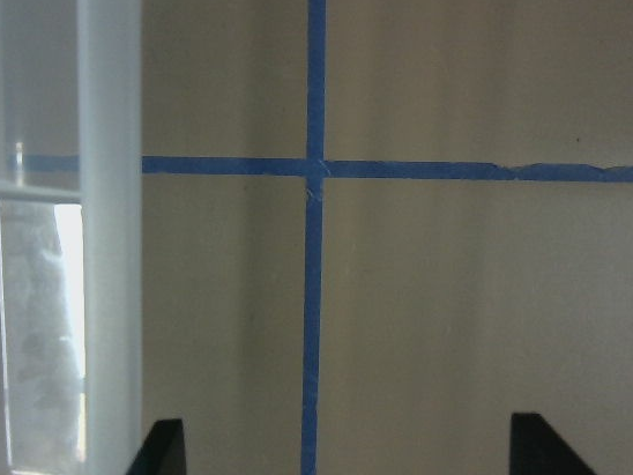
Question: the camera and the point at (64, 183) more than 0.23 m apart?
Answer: Yes

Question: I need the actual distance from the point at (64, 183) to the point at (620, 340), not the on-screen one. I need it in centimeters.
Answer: 34.9

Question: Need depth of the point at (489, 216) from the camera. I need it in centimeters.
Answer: 31.8

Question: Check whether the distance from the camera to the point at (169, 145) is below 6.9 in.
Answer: No

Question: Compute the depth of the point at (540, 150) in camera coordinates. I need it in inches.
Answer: 12.2

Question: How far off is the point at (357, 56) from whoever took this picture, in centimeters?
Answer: 30.3

